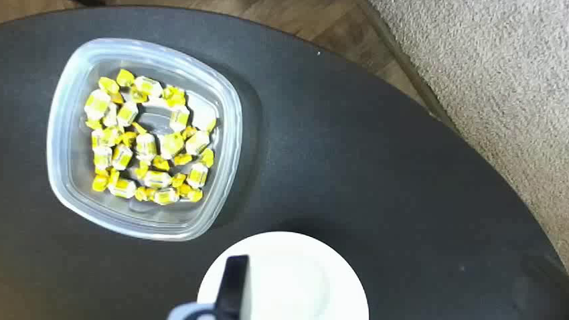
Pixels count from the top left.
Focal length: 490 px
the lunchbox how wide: 18.8 cm
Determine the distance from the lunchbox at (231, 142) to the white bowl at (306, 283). 16.4 cm
